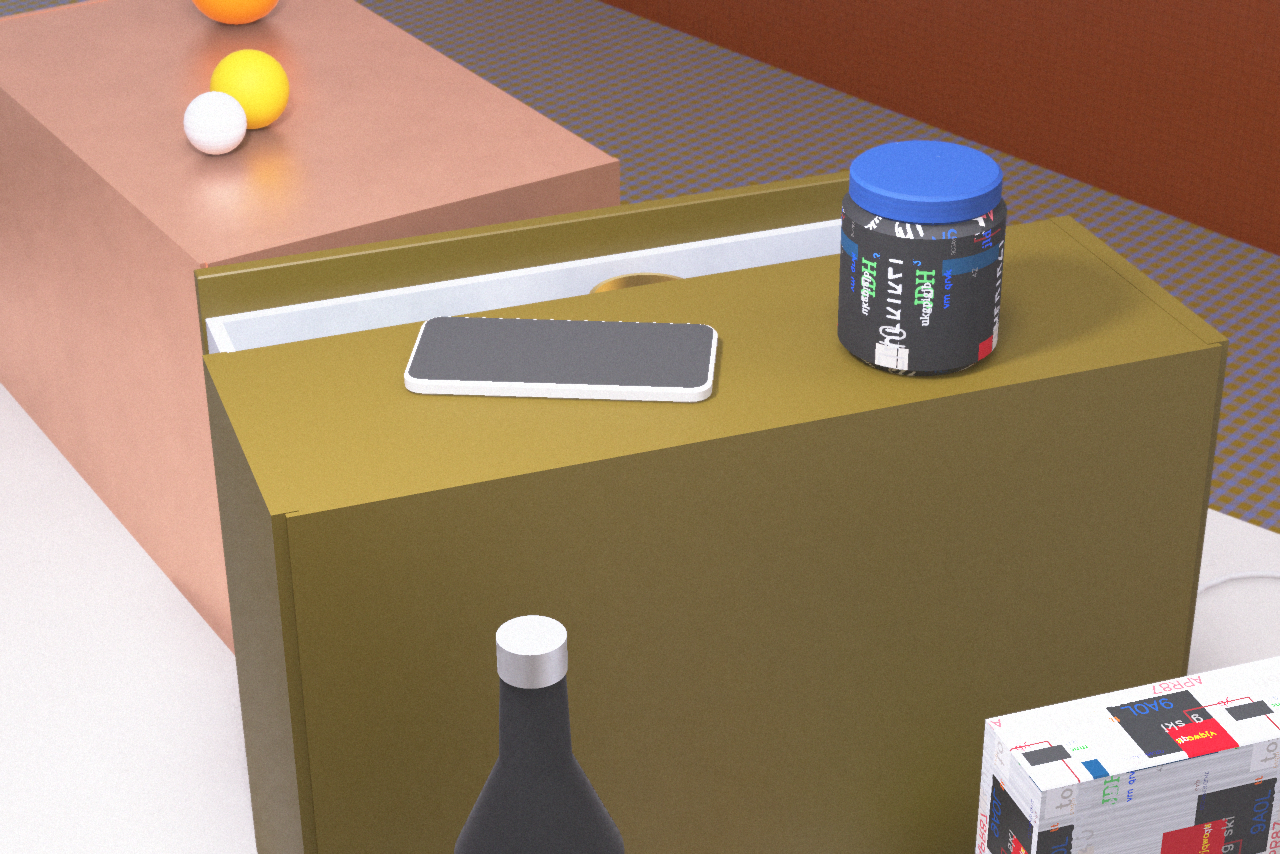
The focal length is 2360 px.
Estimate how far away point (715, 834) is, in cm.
122.7
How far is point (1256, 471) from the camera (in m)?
3.58
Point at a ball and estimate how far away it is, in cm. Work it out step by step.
Pixel: (253, 85)
Edges: (225, 57), (280, 114)
Apparent span = sqrt((280 - 225)^2 + (114 - 57)^2) = 79 px
Actual span ≈ 5.1 cm
Depth = focal length * actual span / apparent span = 2360 * 5.1 / 79 = 152.4 cm
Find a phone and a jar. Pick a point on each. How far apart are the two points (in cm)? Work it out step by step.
Phone: at (563, 359), depth ≈ 116.7 cm
Jar: at (921, 257), depth ≈ 112.9 cm
Difference across the image ≈ 17.9 cm
Depth difference = 116.7 - 112.9 = 3.8 cm
Distance = sqrt(difference across the image^2 + depth difference^2) = sqrt(17.9^2 + 3.8^2) = 18.3 cm
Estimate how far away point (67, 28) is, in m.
1.73
